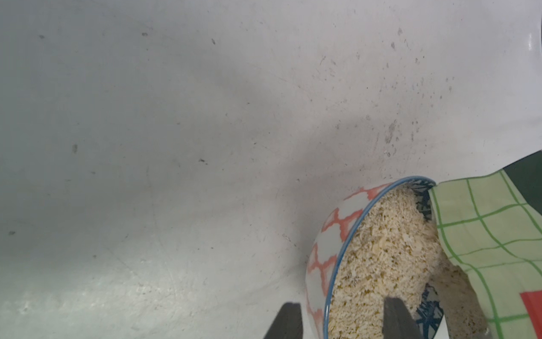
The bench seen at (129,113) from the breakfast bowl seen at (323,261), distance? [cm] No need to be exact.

11

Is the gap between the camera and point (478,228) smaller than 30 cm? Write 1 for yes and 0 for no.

1

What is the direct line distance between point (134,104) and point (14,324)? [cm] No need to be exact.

8

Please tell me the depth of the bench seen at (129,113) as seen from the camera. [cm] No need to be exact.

13

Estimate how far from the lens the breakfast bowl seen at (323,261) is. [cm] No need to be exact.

14

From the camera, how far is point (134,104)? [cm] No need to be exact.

13

